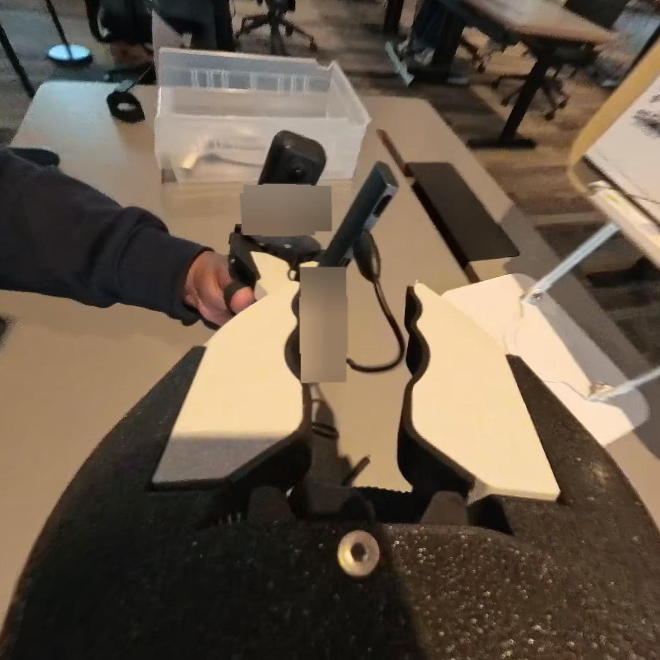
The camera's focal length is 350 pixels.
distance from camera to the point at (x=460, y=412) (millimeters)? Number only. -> 76
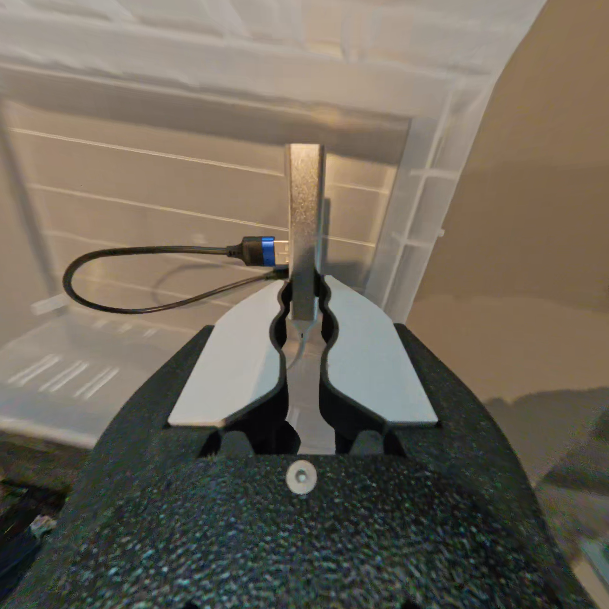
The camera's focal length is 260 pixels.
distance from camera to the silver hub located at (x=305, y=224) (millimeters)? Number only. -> 114
